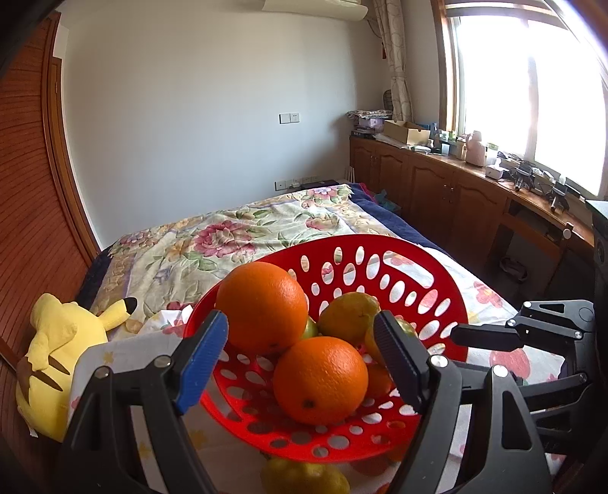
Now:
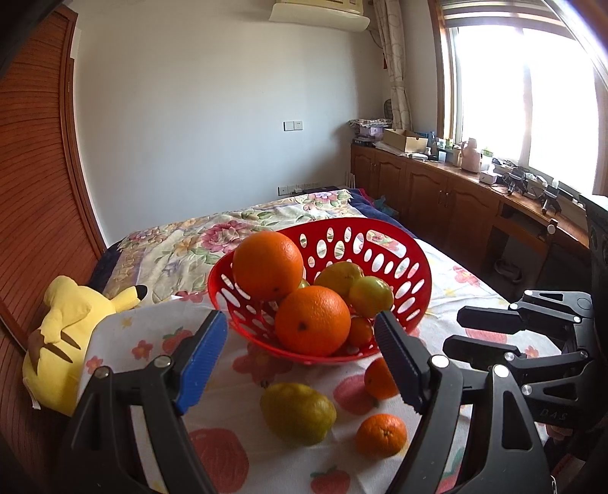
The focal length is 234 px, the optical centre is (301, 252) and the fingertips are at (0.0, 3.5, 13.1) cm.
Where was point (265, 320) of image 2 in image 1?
[262, 368]
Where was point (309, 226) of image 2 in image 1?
[312, 246]
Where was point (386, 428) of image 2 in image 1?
out of view
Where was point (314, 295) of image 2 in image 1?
[324, 359]
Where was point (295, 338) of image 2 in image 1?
[300, 414]
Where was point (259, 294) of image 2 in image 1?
[253, 349]
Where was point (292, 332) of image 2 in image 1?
[297, 407]
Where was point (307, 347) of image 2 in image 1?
[315, 422]
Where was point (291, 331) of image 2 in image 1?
[295, 406]
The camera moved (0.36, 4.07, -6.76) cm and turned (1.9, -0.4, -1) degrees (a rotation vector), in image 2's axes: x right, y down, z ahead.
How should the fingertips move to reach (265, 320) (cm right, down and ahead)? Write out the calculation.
Same point in image 1: (262, 368)
Lens distortion: too large to triangulate
Depth by eye ≈ 27.9 cm
Right of the camera ≈ -4.6 cm
Down from the camera ≈ 8.3 cm
From the fingertips = (right, down, depth) - fingertips = (-4.6, 8.3, 27.9) - (0.0, 3.5, 13.1) = (-4.6, 4.8, 14.8) cm
If I closed now, would that point be between the fingertips? no
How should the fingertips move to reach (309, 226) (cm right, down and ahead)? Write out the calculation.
Same point in image 1: (312, 246)
Lens distortion: small
With the camera's turn undone = (312, 246) rotated by (-1.9, 0.4, 1) degrees = (314, 254)
Shift in y = 254 - 226 = 28 px
Pixels from centre = 254 - 252 = 2 px
Depth = (focal length × move down - pixels from centre × move ahead) / shift = (234 × 4.07 - 2 × (-6.76)) / 28 = (952.38 - (-13.52)) / 28 = 965.9 / 28 = 34.5 cm
Right of the camera = (x - centre x) × depth / focal length = (309 - 301) × 34.5 / 234 = 1.2 cm
Down from the camera = (y - centre y) × depth / focal length = (226 - 252) × 34.5 / 234 = -3.8 cm
From the fingertips = (right, down, depth) - fingertips = (1.2, -3.8, 34.5) - (0.0, 3.5, 13.1) = (1.2, -7.3, 21.4) cm
If I closed now, would that point be between the fingertips? no
